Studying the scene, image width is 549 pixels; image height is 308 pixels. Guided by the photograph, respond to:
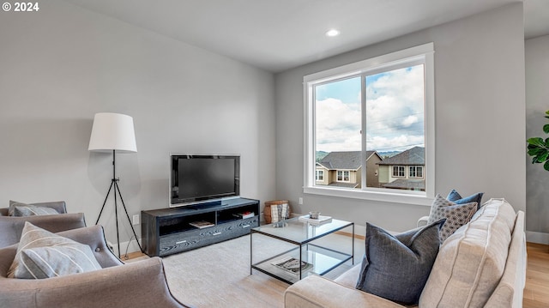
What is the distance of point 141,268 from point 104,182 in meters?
2.44

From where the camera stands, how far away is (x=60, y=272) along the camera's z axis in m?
0.97

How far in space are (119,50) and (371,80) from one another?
334 centimetres

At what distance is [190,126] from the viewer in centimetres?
372

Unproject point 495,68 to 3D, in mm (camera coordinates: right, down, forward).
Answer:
(2417, -939, 2871)

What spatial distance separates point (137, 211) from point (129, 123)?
1.12 metres

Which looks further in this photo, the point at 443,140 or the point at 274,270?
the point at 443,140

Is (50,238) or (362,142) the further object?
(362,142)

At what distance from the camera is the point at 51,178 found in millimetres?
2611

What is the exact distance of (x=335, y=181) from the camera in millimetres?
4340

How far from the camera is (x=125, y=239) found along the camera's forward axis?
3.10 meters

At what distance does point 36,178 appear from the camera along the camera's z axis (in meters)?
2.53

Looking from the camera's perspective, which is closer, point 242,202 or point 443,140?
point 443,140

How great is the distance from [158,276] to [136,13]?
9.78ft

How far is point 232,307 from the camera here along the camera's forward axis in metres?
2.02

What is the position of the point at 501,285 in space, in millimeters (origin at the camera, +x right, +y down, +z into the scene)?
(713, 412, 824)

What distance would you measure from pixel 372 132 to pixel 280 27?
1.95 metres

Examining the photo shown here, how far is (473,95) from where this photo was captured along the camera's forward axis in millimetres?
3006

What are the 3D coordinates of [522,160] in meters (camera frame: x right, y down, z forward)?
(2.58, 0.06, 2.72)

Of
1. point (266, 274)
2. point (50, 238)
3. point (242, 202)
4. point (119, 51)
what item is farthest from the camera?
point (242, 202)

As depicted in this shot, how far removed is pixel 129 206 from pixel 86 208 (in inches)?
17.1

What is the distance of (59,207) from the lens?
2.26m

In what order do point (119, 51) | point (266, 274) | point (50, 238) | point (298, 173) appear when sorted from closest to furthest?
point (50, 238) → point (266, 274) → point (119, 51) → point (298, 173)
